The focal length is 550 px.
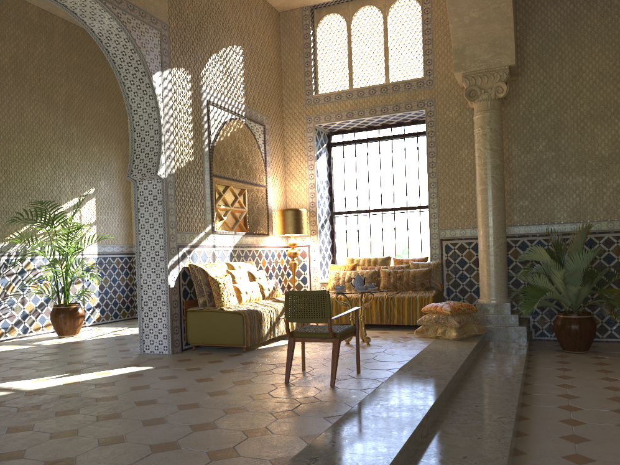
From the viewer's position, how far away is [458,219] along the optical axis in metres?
12.6

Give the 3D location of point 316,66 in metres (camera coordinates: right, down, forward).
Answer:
(0.18, -4.24, 14.40)

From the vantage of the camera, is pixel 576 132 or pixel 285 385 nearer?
pixel 285 385

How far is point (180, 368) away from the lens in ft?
27.4

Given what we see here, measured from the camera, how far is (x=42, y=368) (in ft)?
28.7

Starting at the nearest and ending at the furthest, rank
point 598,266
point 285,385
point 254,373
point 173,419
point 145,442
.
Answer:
1. point 145,442
2. point 173,419
3. point 285,385
4. point 254,373
5. point 598,266

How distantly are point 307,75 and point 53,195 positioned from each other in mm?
7046

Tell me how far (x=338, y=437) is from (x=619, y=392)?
15.5ft

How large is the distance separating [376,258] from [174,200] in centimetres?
528

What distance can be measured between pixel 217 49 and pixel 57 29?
535 centimetres

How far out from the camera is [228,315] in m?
9.61

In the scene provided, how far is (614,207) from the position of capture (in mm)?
11408

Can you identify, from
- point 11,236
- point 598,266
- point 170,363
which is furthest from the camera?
point 11,236

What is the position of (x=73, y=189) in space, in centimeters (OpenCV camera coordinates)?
(-615, -111, 1437)

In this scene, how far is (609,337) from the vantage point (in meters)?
11.4

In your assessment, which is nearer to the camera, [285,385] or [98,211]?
[285,385]

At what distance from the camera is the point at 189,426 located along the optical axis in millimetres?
5380

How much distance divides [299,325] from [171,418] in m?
5.95

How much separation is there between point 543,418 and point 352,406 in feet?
7.84

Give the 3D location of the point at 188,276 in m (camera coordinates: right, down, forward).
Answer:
(-2.27, 0.82, 10.27)

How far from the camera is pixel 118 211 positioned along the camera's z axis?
15.9 meters

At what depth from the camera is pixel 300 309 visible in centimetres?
710

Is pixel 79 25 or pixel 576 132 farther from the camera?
pixel 79 25
